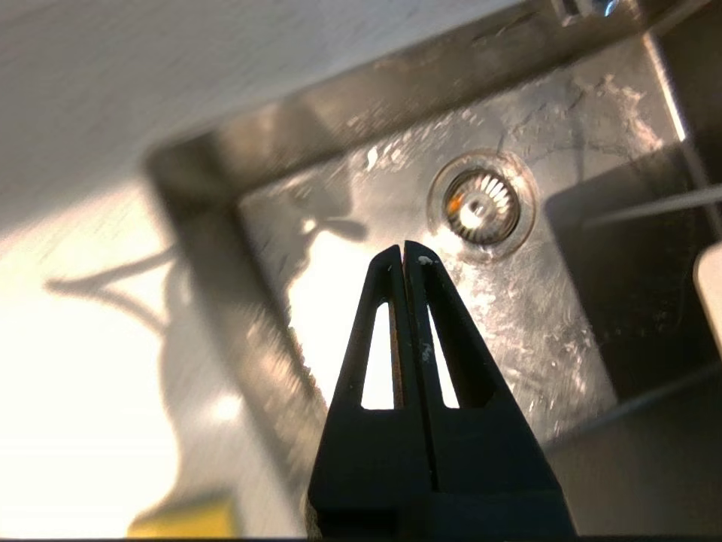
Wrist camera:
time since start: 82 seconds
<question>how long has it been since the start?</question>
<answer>82 seconds</answer>
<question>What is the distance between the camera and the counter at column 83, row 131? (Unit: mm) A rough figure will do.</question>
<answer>321 millimetres.</answer>
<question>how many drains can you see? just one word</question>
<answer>one</answer>
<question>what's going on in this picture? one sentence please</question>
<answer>a black gripper is held over a metal sink with a round drain, with sunlight and shadows falling across the pale surface beside it.</answer>
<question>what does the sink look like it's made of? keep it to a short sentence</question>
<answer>it looks like stainless steel.</answer>
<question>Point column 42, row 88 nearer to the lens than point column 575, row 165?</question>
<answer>Yep.</answer>
